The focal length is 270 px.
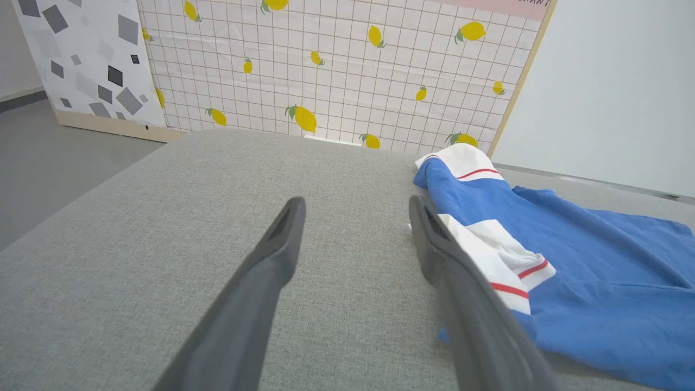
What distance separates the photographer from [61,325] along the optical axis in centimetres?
17.4

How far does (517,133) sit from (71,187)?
162.2 centimetres

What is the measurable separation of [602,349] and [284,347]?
8.84 inches

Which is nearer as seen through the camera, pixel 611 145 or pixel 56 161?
pixel 56 161

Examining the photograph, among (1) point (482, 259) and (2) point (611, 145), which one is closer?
(1) point (482, 259)

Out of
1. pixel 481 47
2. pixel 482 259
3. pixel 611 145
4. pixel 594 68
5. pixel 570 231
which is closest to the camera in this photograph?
pixel 482 259

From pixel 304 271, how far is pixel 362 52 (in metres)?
0.776

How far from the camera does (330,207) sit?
0.300 meters

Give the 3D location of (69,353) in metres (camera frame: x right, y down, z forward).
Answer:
(-0.183, 0.111, 0.161)

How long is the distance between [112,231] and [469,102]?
94.2 centimetres

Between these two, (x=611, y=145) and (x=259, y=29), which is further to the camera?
(x=611, y=145)

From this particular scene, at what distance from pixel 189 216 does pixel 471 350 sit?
0.288 m

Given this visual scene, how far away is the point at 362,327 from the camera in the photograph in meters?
0.196

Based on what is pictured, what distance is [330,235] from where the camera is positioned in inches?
10.41

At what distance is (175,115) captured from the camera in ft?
3.357

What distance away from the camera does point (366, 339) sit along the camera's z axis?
18.9cm

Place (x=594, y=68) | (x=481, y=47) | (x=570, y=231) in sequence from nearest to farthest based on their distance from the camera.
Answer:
(x=570, y=231), (x=481, y=47), (x=594, y=68)

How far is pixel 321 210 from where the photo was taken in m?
0.295

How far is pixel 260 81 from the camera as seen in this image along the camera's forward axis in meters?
0.908

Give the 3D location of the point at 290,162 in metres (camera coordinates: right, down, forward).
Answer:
(-0.082, -0.036, 0.383)

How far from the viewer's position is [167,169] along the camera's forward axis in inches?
13.64

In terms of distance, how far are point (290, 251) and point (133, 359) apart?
0.568 feet

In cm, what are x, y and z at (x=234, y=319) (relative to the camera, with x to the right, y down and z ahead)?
(-2.6, 3.1, 6.1)
